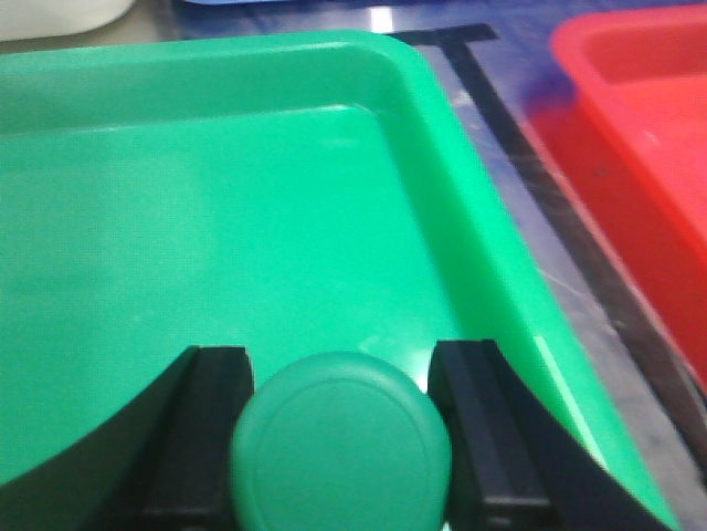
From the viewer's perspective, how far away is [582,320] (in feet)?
0.674

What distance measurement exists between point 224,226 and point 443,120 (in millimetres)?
100

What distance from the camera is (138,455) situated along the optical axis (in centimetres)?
7.5

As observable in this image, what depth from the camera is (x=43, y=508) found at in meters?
0.063

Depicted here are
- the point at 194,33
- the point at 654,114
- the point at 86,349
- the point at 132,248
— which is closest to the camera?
the point at 86,349

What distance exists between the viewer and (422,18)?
33.2 centimetres

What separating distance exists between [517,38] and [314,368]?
29.1 centimetres

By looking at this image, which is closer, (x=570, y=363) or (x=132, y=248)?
(x=570, y=363)

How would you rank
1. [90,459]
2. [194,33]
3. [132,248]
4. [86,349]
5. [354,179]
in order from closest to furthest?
[90,459]
[86,349]
[132,248]
[354,179]
[194,33]

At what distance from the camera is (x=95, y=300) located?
200 mm

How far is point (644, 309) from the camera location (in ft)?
0.683

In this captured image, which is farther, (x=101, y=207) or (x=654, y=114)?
(x=654, y=114)

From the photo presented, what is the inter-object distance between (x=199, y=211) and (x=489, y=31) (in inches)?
8.27

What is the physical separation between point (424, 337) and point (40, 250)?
15.0 cm

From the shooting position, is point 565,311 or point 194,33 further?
point 194,33

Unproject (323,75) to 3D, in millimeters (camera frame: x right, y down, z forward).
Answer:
(-8, -80, 262)

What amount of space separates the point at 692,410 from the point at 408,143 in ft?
0.473

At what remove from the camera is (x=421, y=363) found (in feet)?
0.620

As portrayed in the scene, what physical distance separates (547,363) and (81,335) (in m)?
0.154

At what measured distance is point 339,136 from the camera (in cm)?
25.8

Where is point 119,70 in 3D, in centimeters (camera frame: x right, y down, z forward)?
(-9.8, -7.6, 24.3)

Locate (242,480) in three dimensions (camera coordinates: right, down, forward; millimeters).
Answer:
(-15, 36, 82)

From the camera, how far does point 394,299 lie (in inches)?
8.04
